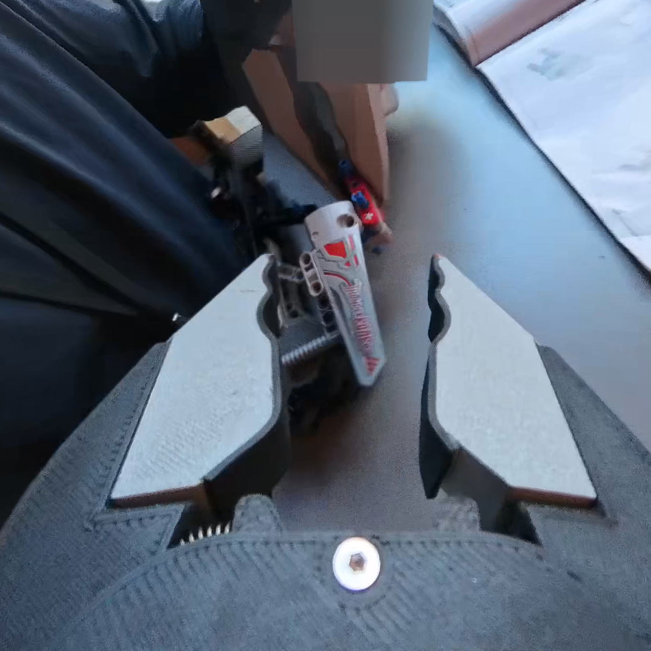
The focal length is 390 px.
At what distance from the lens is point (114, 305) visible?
287 millimetres

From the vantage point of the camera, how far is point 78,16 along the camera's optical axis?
1.014 feet

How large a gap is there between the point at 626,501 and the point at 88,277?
0.995 feet

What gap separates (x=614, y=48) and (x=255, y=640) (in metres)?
0.292

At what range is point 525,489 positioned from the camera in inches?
2.46

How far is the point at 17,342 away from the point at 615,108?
0.352 meters

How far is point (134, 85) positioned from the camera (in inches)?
13.44

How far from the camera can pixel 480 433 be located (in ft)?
0.233

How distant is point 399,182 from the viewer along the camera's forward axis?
24.4 cm

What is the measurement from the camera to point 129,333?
0.293 metres

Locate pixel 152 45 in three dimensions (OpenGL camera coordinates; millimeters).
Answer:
(-150, 247, -337)

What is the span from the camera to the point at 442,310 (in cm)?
10.2

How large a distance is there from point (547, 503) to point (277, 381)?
0.174 ft

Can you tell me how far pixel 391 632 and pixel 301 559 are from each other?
0.043 feet

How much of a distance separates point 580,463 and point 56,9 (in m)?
0.435

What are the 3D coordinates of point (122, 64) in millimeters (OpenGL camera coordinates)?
(-170, 224, -330)

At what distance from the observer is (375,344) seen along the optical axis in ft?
0.540

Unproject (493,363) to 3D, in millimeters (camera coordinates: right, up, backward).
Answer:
(38, -8, -85)
